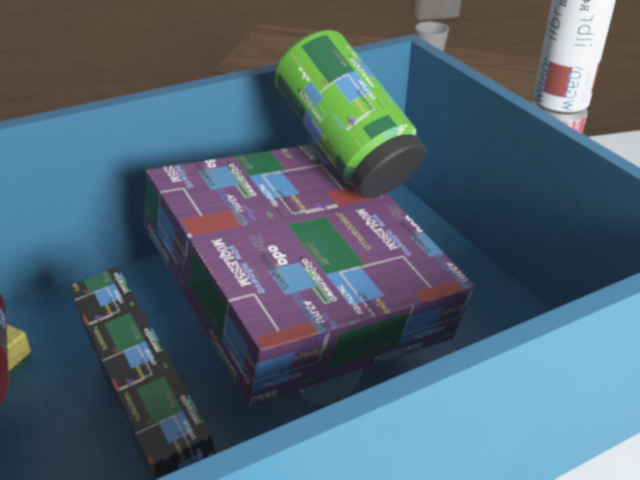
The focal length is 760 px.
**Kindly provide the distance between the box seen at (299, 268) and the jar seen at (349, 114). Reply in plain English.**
About 13.5 cm apart.

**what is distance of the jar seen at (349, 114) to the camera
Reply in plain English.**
Its depth is about 60.0 cm.

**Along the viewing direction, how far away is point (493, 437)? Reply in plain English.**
46.6 cm.

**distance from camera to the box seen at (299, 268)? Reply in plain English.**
The box seen at (299, 268) sits about 55.2 cm away.

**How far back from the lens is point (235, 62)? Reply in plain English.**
About 183.0 cm from the camera.

